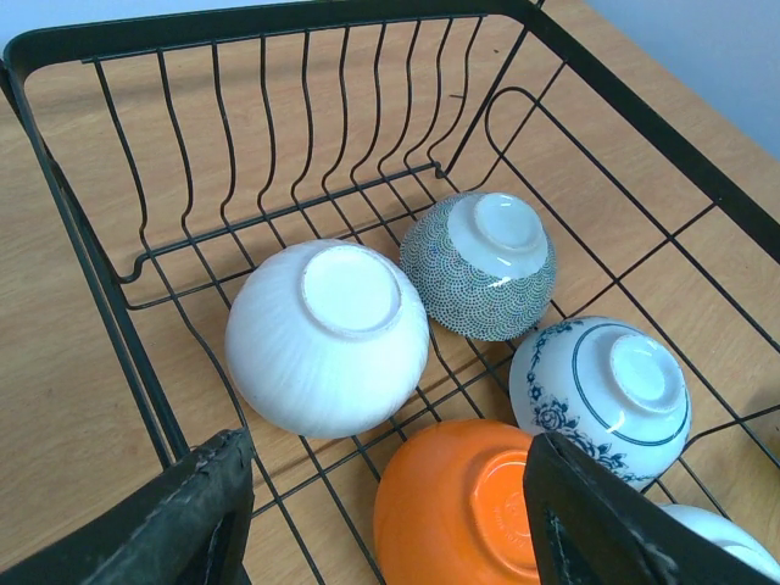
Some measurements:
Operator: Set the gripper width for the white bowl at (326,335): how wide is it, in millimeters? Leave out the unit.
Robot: 110
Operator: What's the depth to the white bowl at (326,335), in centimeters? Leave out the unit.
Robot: 23.3
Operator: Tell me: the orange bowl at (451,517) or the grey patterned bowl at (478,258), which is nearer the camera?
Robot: orange bowl
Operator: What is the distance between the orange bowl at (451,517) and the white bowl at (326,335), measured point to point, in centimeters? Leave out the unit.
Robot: 10.2
